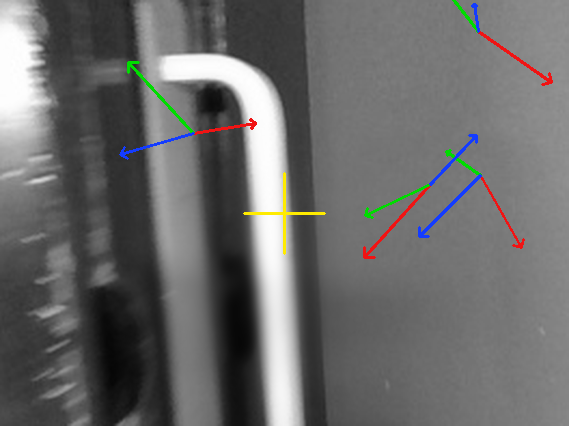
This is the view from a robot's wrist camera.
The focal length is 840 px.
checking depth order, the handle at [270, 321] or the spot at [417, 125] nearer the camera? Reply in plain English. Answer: The handle at [270, 321] is in front.
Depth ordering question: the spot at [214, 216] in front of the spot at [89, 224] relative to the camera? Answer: no
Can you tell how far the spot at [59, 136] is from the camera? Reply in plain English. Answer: 8 inches from the camera.
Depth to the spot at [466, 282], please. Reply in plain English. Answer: 16 inches, roughly.
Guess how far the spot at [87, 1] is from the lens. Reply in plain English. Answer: Its depth is about 9 inches.
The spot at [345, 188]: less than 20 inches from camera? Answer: yes
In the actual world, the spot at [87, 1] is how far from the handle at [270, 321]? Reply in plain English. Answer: Approximately 4 inches.
